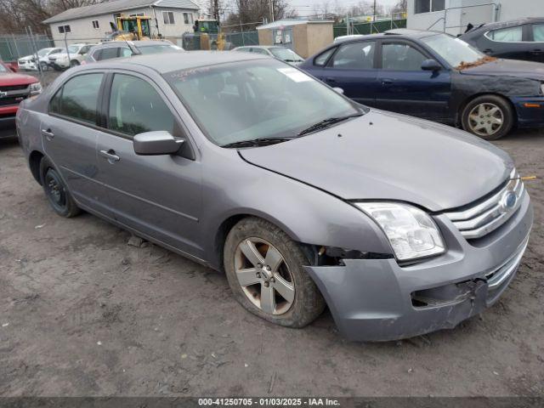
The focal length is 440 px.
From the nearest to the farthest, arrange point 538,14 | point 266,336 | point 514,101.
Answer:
point 266,336 → point 514,101 → point 538,14

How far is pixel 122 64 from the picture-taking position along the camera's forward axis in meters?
3.64

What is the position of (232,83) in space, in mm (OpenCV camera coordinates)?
(-302, -920, 3381)

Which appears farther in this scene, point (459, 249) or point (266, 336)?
point (266, 336)

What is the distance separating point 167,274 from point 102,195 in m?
0.96

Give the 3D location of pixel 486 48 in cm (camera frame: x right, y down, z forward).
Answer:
(428, -310, 883)

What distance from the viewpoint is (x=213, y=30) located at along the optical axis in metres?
29.7

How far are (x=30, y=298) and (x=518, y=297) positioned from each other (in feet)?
11.3

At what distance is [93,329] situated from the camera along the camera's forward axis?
2918mm

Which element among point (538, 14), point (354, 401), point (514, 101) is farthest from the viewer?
point (538, 14)

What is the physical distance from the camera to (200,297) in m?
3.18

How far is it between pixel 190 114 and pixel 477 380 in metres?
2.32

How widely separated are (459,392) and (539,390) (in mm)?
385

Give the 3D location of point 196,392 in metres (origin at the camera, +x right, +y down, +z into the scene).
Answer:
(-0.40, 1.00, 2.34)

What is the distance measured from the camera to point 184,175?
2.96m

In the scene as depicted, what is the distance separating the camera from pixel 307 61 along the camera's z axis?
792 cm

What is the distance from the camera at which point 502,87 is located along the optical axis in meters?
6.05

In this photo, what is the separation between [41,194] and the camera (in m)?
5.70

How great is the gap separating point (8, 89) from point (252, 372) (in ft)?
25.7

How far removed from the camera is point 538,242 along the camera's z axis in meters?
3.50

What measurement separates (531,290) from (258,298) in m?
1.80

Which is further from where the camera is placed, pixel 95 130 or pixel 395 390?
pixel 95 130

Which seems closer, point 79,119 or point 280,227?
point 280,227
